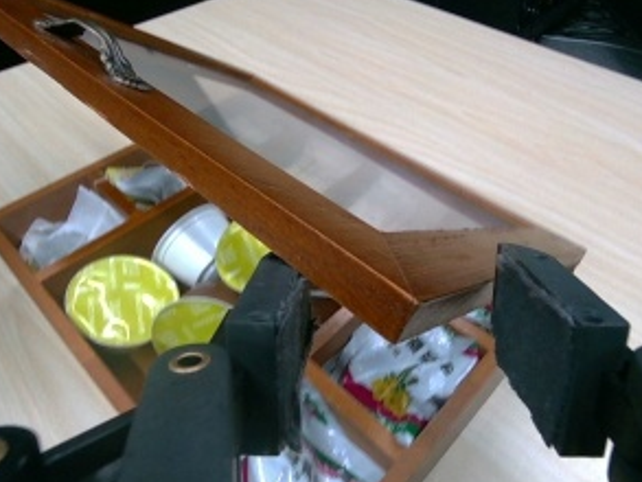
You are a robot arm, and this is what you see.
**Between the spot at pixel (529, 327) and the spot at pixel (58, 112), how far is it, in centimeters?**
Around 47.6 centimeters, point to point.

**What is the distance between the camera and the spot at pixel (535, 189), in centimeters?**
Estimated at 34.5 centimeters.

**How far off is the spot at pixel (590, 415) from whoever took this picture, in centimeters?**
Maybe 6.8 centimeters.

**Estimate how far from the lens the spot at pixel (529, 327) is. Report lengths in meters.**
Approximately 0.076 meters.

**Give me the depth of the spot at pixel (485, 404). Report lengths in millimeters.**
I'd say 238 millimeters.

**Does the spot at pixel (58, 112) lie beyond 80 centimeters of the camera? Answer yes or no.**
no

